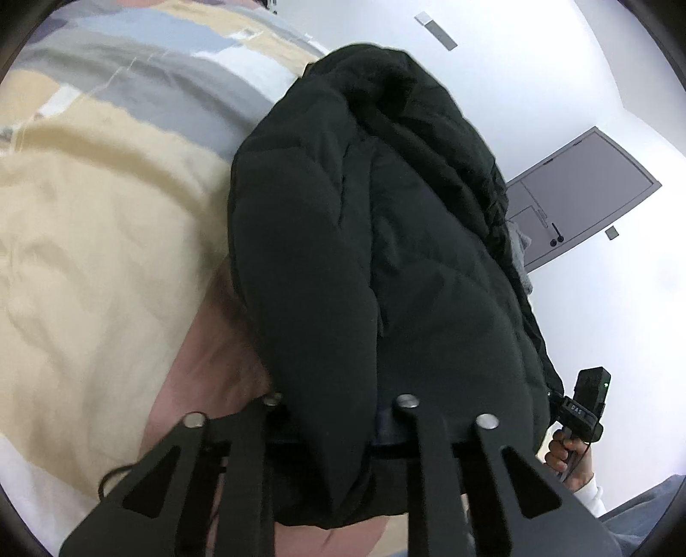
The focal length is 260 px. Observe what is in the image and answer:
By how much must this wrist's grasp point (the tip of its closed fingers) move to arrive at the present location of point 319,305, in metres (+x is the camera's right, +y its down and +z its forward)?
(-0.007, -0.027, -0.035)

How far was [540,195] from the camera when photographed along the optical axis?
4.947 ft

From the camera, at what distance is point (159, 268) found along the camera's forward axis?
0.360 feet

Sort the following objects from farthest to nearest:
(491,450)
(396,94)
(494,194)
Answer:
(494,194) → (396,94) → (491,450)

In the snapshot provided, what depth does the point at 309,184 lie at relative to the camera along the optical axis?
0.122 metres

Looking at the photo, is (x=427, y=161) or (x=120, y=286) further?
(x=427, y=161)

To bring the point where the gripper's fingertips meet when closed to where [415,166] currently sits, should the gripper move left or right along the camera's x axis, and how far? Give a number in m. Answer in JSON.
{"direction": "right", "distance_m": 0.093}

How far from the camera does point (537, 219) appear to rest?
4.870ft

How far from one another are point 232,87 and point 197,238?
18.8 centimetres

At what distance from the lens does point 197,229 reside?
132 millimetres

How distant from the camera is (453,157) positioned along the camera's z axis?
30.3cm

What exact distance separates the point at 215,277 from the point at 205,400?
0.212 feet

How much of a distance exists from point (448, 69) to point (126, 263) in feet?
6.600

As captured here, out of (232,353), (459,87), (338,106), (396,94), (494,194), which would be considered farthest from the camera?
(459,87)

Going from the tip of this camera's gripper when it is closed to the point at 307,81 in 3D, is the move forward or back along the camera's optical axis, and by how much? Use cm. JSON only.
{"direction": "forward", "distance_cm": 5.0}

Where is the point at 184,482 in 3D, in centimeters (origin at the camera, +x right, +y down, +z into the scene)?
(-3.8, 4.9, 4.2)

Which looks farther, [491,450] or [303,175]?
[303,175]

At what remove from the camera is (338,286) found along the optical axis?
0.101 m

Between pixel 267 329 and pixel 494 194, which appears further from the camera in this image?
pixel 494 194

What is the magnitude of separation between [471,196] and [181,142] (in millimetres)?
361

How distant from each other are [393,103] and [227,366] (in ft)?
1.052

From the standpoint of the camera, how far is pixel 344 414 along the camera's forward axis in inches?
3.11

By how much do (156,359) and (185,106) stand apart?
0.193 meters

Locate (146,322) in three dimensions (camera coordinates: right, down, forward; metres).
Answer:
(-0.089, 0.018, 0.096)

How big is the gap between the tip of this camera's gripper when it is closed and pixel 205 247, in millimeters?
92

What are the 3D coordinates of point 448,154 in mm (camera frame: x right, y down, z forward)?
(142, -170, 299)

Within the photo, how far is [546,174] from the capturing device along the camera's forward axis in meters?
1.502
